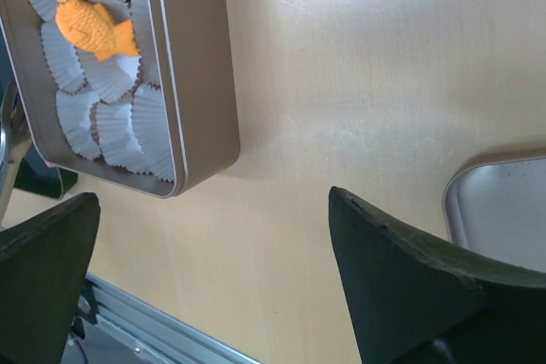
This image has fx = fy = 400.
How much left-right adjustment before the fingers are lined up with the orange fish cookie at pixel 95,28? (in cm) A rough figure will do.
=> 9 cm to the left, roughly.
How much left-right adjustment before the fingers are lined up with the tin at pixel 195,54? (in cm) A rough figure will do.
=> 1 cm to the left, roughly.
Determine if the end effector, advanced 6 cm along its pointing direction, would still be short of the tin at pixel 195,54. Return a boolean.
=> true
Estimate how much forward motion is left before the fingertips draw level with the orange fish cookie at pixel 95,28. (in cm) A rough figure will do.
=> Something like 16 cm.
